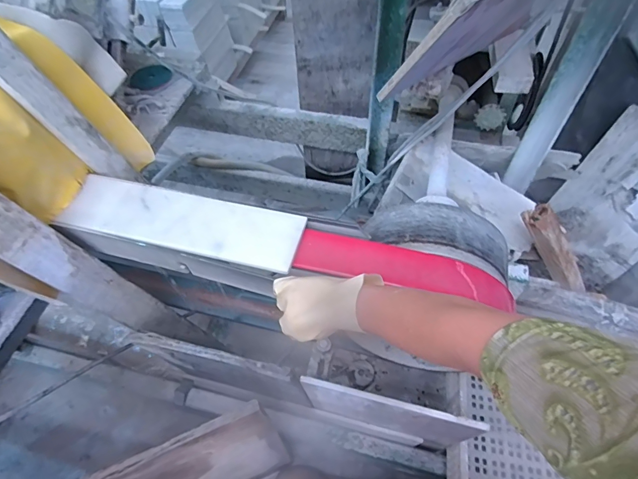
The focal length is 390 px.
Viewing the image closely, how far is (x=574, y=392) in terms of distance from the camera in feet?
0.73

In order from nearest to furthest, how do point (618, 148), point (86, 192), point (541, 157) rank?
point (86, 192)
point (541, 157)
point (618, 148)

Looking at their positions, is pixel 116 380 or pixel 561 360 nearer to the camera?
pixel 561 360

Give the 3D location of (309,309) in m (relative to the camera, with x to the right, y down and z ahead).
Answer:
(-0.012, 0.088, 0.495)

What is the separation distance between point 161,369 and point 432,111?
101.7 centimetres

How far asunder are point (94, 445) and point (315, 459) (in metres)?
0.66

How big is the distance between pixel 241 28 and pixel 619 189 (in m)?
1.76

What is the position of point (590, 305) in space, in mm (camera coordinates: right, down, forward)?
(698, 170, 1010)

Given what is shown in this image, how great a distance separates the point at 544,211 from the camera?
2.678 feet

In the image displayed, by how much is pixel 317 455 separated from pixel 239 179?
38.87 inches

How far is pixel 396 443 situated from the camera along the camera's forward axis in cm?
91.8

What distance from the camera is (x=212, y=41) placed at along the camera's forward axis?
5.909ft

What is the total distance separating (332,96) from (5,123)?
3.371 ft

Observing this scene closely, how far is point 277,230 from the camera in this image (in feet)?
1.95

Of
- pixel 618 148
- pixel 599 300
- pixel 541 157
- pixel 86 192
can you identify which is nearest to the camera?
pixel 86 192

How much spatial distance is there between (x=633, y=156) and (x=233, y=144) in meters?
1.52

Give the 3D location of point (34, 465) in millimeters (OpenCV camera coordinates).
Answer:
(-806, 639, 1111)

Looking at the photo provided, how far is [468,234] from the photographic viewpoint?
60.8 cm

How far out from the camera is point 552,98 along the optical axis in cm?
82.5

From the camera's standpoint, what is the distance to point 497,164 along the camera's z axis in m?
1.03

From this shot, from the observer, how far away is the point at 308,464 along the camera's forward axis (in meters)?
1.07

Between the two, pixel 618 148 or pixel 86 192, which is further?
pixel 618 148

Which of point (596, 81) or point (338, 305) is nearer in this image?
point (338, 305)
